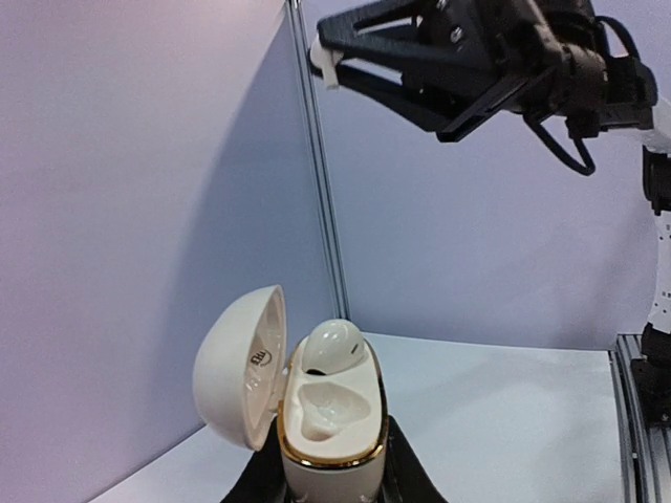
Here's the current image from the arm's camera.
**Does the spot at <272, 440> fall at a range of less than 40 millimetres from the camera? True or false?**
false

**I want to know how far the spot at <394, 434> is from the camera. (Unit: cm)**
8.2 centimetres, roughly.

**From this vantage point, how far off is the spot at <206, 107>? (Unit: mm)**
The depth is 624 millimetres.

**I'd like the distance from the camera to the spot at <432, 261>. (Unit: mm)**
It's about 833 millimetres away.

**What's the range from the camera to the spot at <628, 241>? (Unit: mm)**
565 millimetres.

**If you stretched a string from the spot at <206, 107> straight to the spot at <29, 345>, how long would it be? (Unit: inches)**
Straight line: 20.3 inches.

